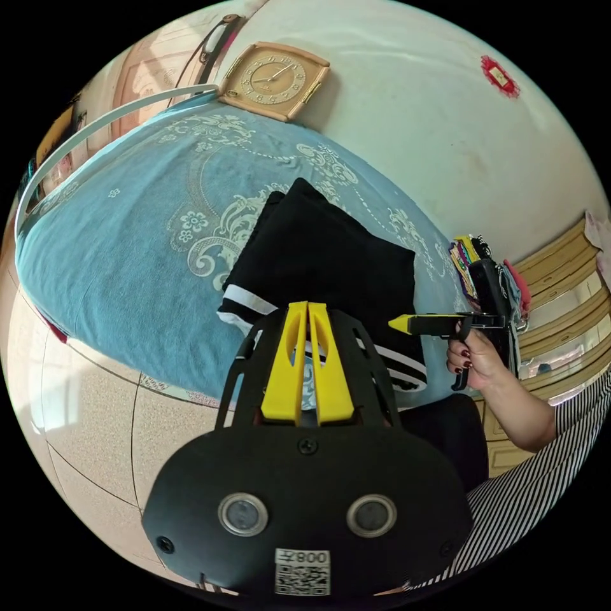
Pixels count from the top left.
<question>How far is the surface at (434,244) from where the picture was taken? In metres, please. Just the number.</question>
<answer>0.872</answer>
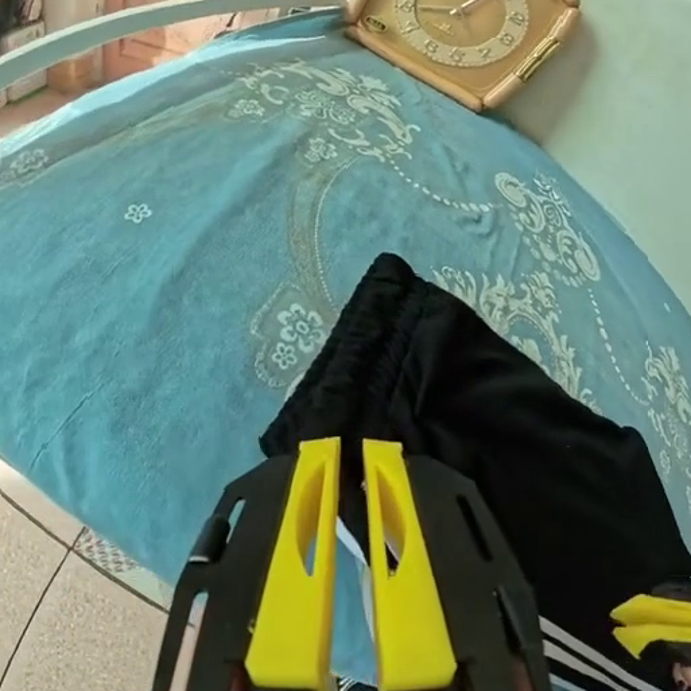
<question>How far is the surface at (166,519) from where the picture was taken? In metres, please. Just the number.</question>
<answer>0.242</answer>
